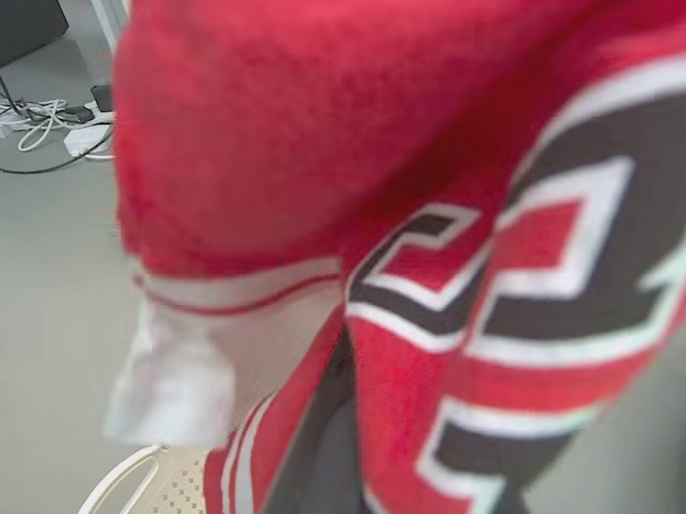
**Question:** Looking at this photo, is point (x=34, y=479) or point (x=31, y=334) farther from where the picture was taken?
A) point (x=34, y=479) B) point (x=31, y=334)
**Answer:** B) point (x=31, y=334)

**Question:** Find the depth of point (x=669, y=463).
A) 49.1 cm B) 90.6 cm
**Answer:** A) 49.1 cm

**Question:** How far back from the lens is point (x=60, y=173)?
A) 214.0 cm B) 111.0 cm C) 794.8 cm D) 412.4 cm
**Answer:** B) 111.0 cm

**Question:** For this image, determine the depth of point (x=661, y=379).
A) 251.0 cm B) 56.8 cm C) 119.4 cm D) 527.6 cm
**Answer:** B) 56.8 cm

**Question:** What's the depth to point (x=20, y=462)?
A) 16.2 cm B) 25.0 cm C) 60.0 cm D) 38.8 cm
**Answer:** C) 60.0 cm

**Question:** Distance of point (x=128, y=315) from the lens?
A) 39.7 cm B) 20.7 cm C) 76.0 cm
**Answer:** C) 76.0 cm

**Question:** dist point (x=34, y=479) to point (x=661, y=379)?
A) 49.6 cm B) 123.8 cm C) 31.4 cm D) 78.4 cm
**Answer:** D) 78.4 cm

